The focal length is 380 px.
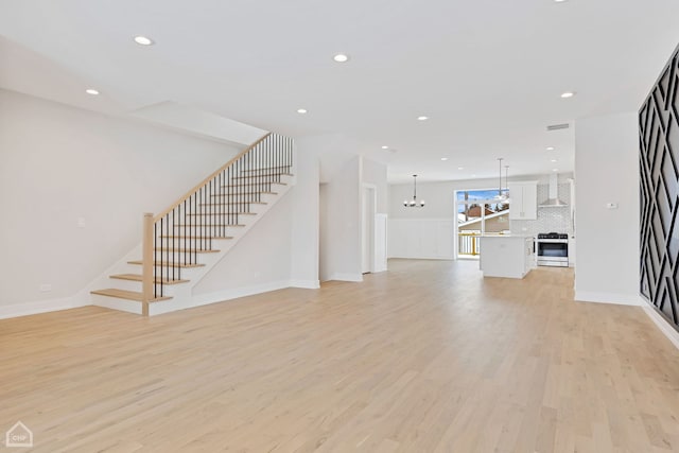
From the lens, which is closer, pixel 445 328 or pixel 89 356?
pixel 89 356

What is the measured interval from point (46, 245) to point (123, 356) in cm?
287

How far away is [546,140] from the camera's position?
7199 mm

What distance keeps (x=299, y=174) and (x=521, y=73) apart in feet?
13.7

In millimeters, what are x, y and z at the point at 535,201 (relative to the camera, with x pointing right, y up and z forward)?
(6029, 784, 11570)

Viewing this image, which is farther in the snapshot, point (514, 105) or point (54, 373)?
point (514, 105)

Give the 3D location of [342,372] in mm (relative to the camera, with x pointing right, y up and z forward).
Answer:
(20, -1131, 2902)

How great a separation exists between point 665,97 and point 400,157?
537cm

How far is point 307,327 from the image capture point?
13.9 feet

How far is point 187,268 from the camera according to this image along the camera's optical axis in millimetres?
5289

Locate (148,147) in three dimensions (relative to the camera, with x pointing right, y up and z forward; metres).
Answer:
(-3.19, 1.31, 6.25)

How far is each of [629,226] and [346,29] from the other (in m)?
5.07

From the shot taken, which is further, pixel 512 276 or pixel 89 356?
pixel 512 276

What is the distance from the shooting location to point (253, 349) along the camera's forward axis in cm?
346

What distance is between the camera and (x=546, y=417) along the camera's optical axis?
2.20 meters

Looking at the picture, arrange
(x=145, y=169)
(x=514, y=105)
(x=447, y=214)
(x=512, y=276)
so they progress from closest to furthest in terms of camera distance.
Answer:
1. (x=514, y=105)
2. (x=145, y=169)
3. (x=512, y=276)
4. (x=447, y=214)

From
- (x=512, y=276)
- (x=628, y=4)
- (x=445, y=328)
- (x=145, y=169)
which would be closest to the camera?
(x=628, y=4)

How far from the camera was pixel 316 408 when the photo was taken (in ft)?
7.57

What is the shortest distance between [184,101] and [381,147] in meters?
4.17

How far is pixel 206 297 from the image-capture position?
18.2ft

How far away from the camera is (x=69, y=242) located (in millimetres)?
5262

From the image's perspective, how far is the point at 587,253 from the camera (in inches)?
226

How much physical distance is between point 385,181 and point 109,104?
6468mm
